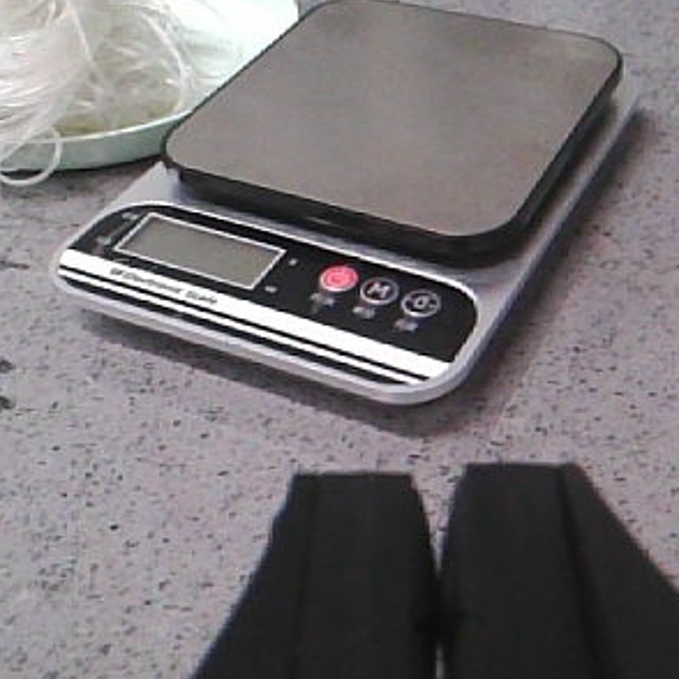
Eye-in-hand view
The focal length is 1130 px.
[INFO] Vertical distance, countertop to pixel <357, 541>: 17.8 cm
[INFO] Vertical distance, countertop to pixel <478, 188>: 3.7 cm
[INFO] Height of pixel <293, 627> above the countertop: 18.2 cm
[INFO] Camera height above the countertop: 25.5 cm
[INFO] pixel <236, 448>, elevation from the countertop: 0.0 cm
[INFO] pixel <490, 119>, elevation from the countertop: 3.7 cm
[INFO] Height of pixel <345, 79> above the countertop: 3.6 cm
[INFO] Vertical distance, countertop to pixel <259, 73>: 3.6 cm
